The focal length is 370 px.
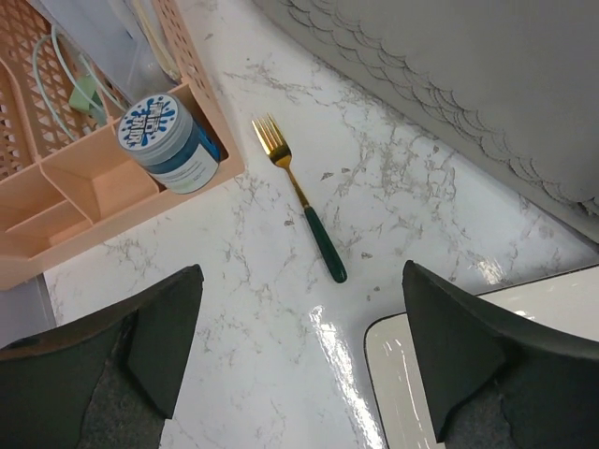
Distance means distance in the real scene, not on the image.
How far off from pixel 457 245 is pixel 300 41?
27.1 cm

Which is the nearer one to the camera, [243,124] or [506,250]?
[506,250]

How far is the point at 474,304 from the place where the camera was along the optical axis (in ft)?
0.319

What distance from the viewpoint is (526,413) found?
0.217ft

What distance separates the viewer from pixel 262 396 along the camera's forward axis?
35.8 centimetres

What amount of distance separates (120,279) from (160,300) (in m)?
0.343

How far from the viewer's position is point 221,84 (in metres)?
0.422

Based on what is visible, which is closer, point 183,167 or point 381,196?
point 183,167

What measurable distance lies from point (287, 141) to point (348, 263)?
145 millimetres

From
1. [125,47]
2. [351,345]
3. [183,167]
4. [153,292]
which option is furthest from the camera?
[125,47]

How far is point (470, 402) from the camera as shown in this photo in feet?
0.287

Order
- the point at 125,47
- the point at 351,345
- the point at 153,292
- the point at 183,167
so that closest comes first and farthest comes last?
the point at 153,292 → the point at 183,167 → the point at 351,345 → the point at 125,47

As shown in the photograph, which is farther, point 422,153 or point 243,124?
point 243,124

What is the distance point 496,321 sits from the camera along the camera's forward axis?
8.6 centimetres

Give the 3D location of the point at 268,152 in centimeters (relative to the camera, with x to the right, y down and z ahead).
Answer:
(-3.9, -7.7, 38.9)

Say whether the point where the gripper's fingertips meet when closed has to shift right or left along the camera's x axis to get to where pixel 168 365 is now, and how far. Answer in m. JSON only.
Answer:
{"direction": "left", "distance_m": 0.040}

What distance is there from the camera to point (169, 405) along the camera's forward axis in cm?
11.3

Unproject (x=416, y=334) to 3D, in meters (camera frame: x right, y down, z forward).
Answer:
(0.039, 0.039, 0.130)

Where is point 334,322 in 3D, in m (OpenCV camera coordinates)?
(0.029, 0.094, 0.357)

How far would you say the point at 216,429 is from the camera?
0.361 m

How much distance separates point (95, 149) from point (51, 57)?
185mm

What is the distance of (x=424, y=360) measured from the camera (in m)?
0.121

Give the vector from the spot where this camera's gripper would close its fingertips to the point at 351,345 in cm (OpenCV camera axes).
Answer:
(4.6, 9.6, 20.1)

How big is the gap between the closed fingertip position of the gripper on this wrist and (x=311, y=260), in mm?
222

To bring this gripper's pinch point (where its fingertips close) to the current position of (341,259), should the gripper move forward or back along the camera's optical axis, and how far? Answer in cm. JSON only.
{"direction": "forward", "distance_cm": 21.6}

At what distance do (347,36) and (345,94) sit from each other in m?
0.062

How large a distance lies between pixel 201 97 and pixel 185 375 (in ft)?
0.913
